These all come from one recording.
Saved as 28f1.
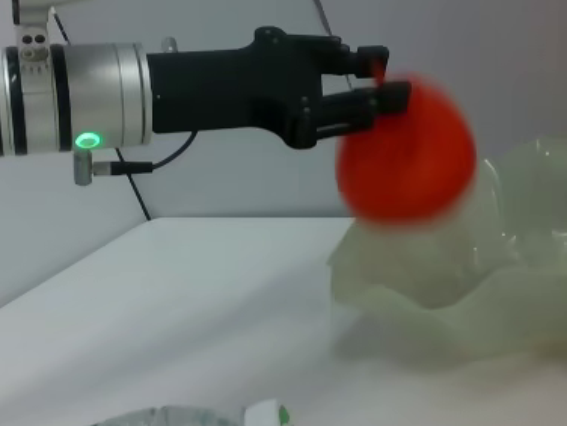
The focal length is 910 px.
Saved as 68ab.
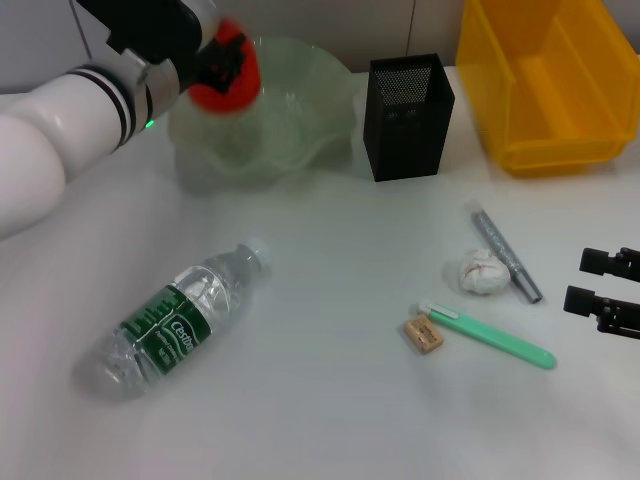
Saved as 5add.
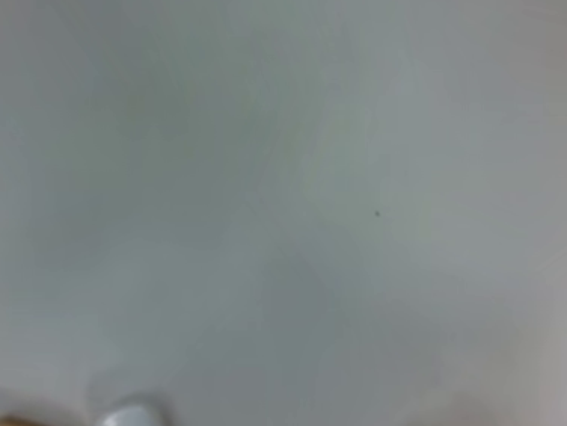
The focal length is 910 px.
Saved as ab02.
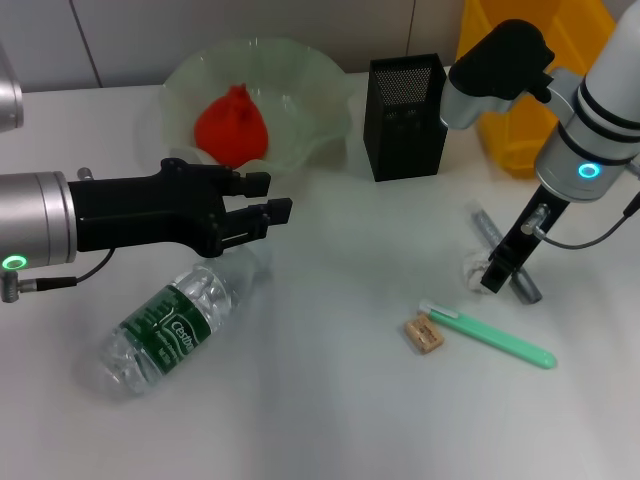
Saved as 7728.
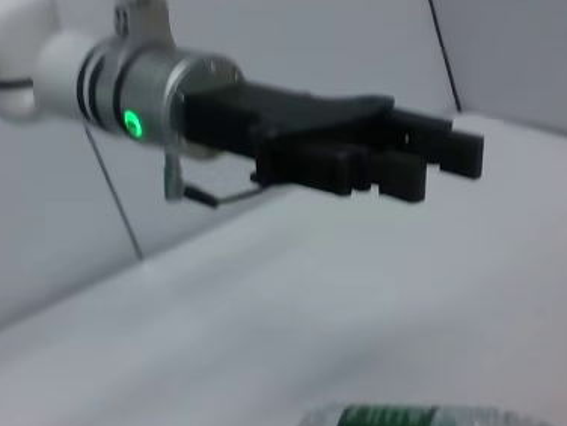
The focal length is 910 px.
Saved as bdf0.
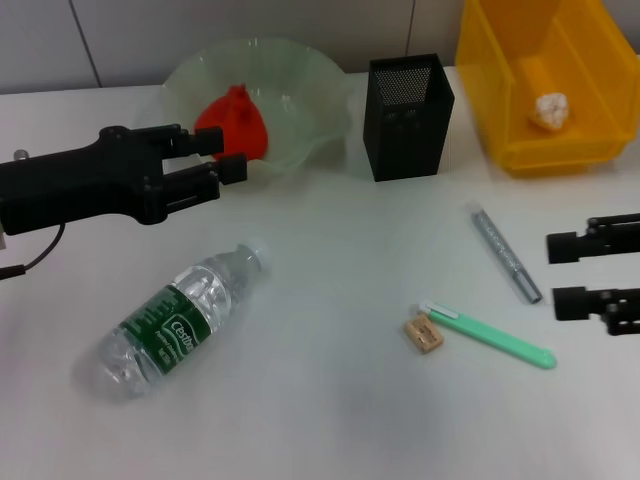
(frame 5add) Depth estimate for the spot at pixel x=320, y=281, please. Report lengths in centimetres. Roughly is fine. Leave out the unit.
21
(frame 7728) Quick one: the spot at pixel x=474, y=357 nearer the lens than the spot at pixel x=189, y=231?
Yes
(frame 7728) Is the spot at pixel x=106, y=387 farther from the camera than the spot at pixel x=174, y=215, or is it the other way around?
spot at pixel x=174, y=215
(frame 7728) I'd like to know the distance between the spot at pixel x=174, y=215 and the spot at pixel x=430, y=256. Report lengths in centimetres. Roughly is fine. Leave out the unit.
31
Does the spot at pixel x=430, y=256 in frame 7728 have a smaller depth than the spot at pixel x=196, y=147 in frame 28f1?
Yes
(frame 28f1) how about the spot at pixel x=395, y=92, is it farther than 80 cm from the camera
No
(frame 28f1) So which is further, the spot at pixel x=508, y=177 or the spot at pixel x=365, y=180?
spot at pixel x=508, y=177
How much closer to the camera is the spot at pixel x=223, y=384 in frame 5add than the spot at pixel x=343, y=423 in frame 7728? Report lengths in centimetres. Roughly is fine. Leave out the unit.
30
